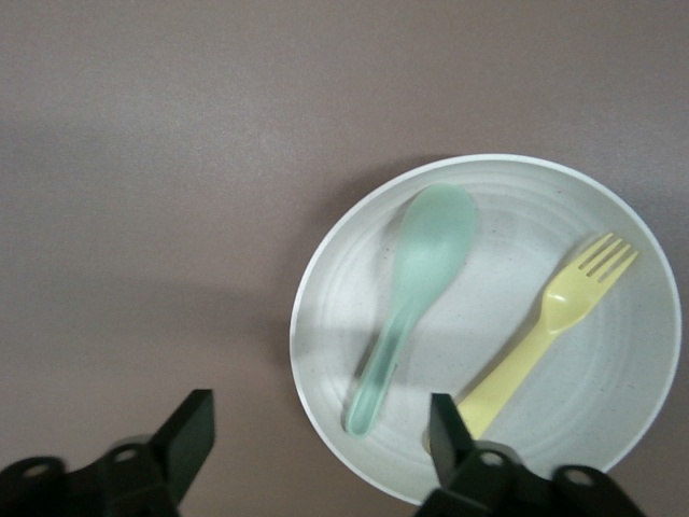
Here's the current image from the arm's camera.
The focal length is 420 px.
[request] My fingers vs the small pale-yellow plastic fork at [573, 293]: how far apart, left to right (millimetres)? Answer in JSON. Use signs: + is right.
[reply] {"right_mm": 132}
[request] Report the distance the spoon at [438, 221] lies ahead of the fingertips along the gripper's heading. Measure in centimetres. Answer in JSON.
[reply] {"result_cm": 5.6}
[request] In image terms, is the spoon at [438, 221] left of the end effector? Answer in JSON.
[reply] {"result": false}
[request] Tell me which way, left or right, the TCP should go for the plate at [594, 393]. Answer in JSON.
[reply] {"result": "right"}
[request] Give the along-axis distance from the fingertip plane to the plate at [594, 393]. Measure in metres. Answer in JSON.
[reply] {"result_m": 0.074}
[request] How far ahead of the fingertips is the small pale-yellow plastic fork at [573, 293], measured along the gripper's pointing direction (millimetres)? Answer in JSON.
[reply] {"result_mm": 64}
